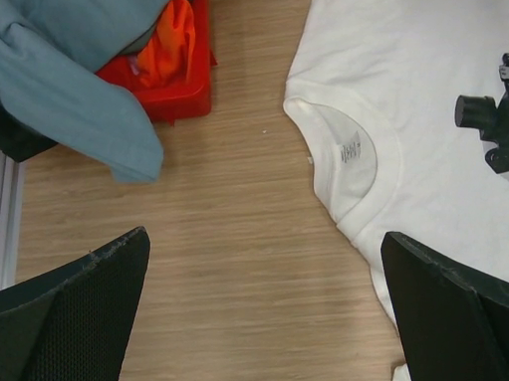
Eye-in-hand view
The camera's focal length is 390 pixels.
1. The cloth @ (x=164, y=60), the white t-shirt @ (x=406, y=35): which is nearer to the fingertips? Answer in a sentence.
My pick is the cloth.
